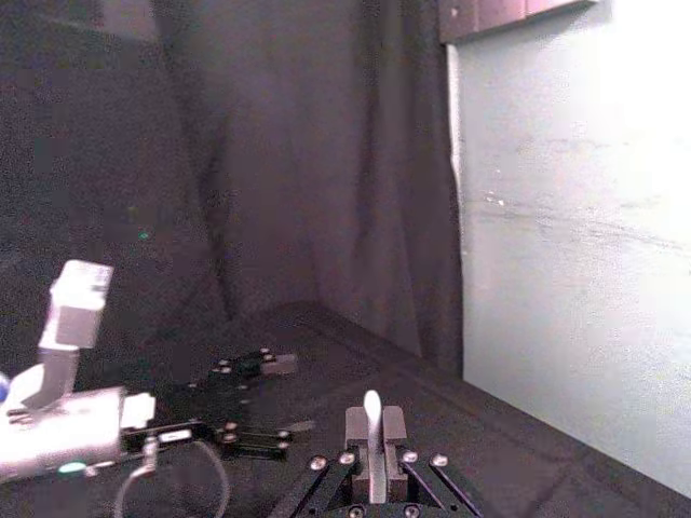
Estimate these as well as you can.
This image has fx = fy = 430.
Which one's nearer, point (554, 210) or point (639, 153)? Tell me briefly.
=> Looks like point (639, 153).
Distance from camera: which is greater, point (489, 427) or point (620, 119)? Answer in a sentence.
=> Point (620, 119) is more distant.
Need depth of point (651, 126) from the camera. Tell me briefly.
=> About 0.574 m from the camera.
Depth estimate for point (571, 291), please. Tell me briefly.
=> Roughly 0.724 m from the viewpoint.
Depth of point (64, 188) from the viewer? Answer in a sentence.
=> That's 0.652 m.
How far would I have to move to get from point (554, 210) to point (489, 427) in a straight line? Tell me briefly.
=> About 0.411 m apart.
